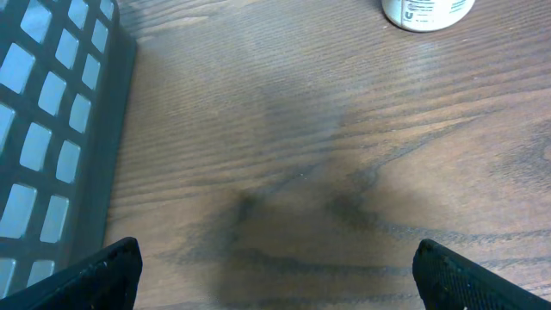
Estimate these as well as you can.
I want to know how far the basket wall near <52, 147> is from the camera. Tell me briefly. Approximately 16.3 centimetres.
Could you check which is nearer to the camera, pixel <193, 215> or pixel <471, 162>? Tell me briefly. Pixel <471, 162> sits closer.
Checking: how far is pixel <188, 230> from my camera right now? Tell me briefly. It's about 19.7 centimetres away.
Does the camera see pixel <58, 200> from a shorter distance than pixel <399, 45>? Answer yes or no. Yes.
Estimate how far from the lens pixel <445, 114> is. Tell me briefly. 18.8 centimetres, roughly.
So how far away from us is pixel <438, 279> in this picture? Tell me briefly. 8.1 centimetres from the camera.
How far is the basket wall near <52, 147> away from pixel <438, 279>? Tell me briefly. About 20.2 centimetres apart.
